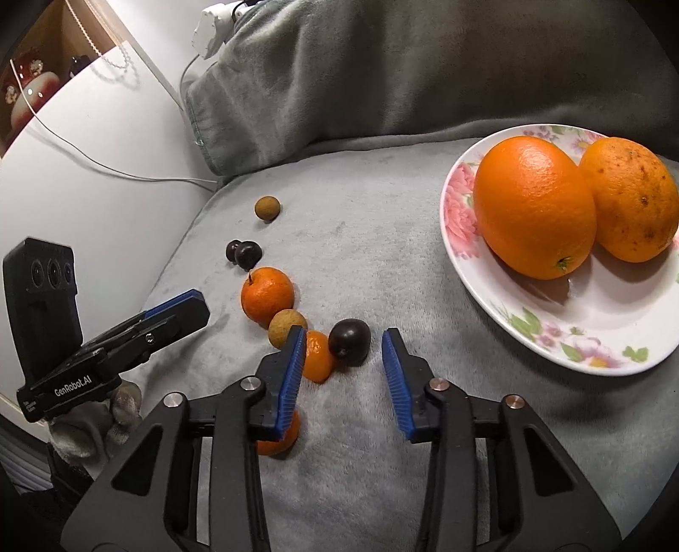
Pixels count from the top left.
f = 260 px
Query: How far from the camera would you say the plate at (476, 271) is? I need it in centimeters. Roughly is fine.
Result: 11 centimetres
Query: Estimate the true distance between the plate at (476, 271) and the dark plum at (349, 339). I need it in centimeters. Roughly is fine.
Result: 7 centimetres
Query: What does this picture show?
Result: It shows black gripper fingers near a group of small round fruits on grey fabric, with a flowered plate of orange fruit to the right.
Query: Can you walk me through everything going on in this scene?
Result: A black gripper with blue pads on its fingers is held over a soft grey cloth where small orange, brown and dark round fruits are scattered. On the right, a white plate with pink flowers holds two large orange fruits, one with dark blemishes. Another black device, held by a gloved hand, comes in from the left.
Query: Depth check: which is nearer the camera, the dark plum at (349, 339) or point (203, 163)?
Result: the dark plum at (349, 339)
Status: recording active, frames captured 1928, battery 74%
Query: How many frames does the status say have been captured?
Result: The status says 1928 frames have been captured.
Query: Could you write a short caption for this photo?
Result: A gripper reaches toward small fruits scattered on a grey cloth beside a floral plate of oranges.
